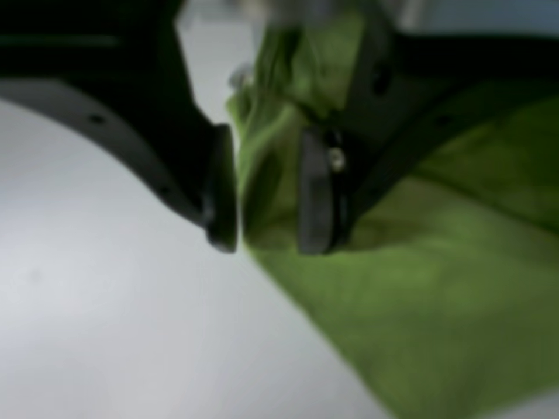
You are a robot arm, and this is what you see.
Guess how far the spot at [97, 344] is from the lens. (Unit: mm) 141mm
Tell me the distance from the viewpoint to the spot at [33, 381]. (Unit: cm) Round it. 14cm
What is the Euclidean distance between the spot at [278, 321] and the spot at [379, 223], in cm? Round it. 7cm
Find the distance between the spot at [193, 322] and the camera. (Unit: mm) 146mm
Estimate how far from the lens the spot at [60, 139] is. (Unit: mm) 154mm
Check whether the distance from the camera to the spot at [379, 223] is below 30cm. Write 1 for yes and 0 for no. 1
